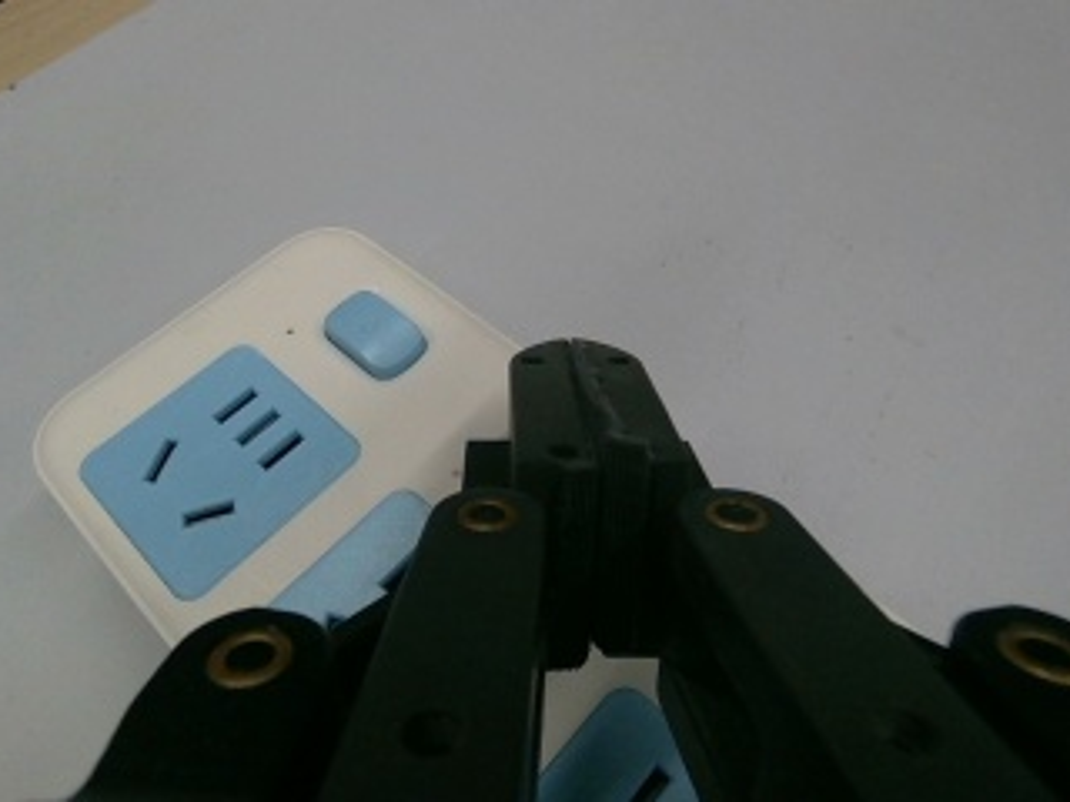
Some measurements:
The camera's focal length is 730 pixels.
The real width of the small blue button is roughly 12 mm.
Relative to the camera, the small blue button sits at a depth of 124 mm.
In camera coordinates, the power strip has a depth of 116 mm.
